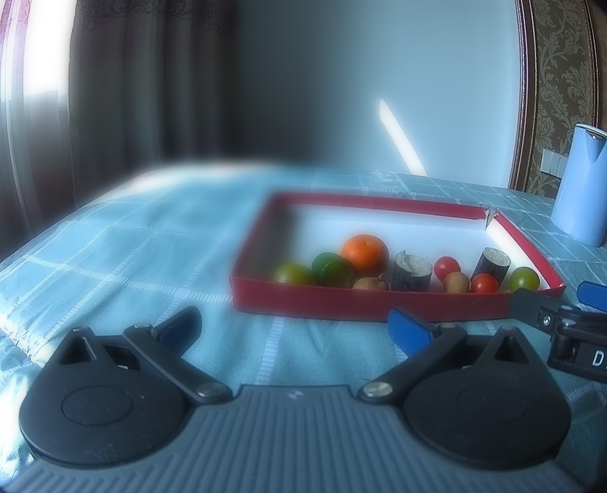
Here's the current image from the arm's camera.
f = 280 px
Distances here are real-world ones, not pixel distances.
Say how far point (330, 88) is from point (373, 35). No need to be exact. roughly 308 mm
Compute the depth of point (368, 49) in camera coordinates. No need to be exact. About 933 mm from the camera.
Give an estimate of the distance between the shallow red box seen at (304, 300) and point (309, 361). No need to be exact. About 45 mm.
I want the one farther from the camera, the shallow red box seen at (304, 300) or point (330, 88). Point (330, 88) is the more distant one.
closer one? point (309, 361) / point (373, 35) Point (309, 361) is nearer.
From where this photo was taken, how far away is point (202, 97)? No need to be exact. It's about 1059 mm away.
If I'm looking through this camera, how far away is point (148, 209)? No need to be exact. Somewhere near 399 mm.
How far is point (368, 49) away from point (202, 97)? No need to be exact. Looks like 728 mm.
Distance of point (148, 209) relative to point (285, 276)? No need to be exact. approx 301 mm
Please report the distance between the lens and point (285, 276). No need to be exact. I'd say 211 mm.
